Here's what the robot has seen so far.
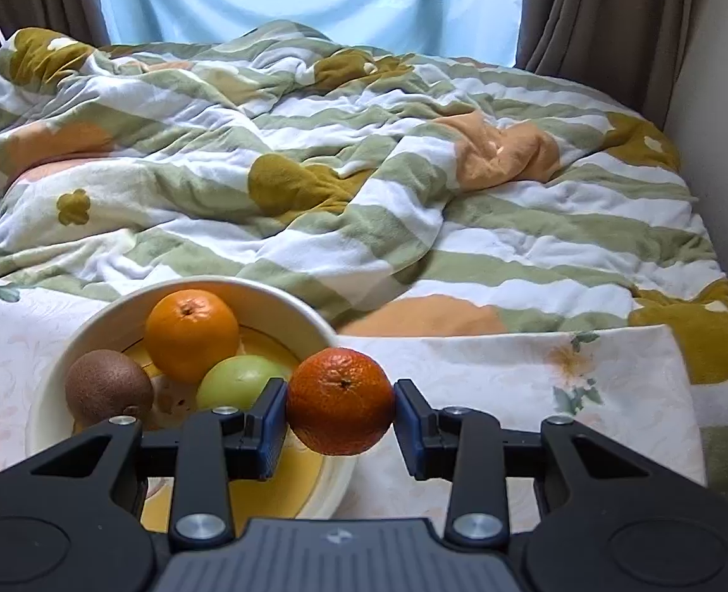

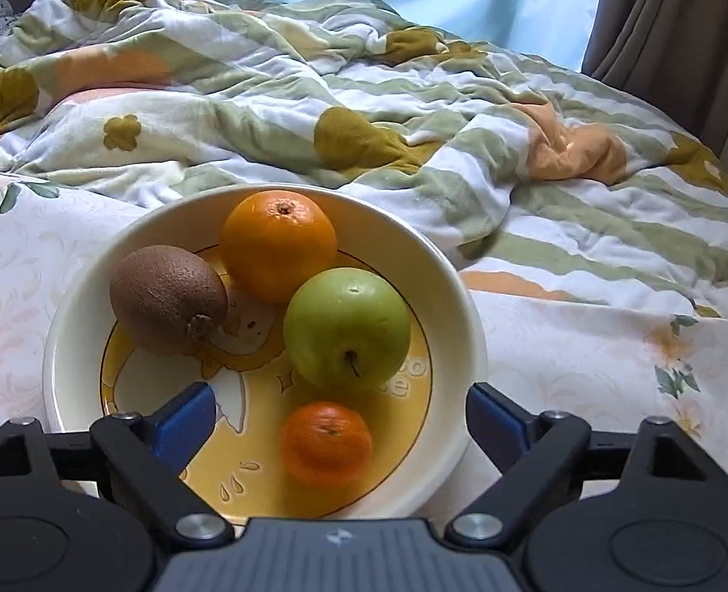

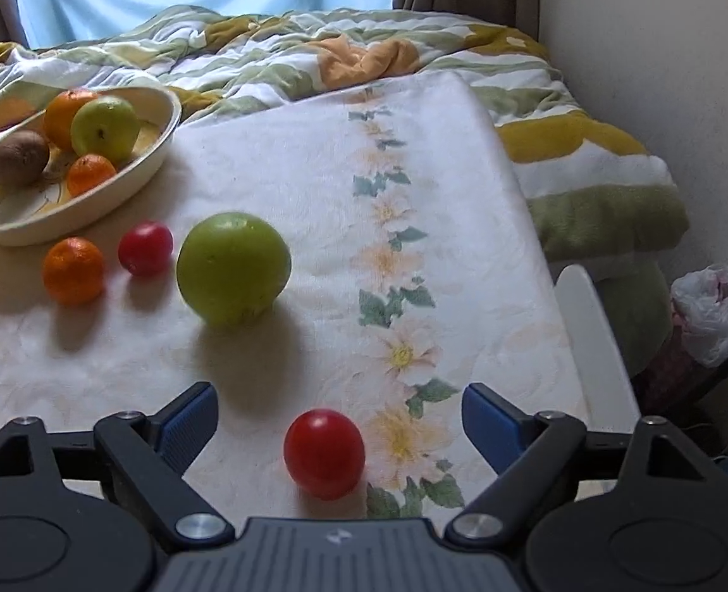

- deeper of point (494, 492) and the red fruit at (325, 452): the red fruit at (325, 452)
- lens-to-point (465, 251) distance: 9.6 inches
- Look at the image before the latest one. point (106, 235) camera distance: 10.5 inches
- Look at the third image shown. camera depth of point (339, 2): 52.1 inches
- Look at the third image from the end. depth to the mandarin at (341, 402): 4.9 inches
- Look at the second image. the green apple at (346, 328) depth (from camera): 7.2 inches
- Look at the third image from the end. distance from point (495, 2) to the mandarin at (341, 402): 54.4 inches
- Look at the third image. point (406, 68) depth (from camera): 32.6 inches
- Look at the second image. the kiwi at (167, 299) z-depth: 7.5 inches
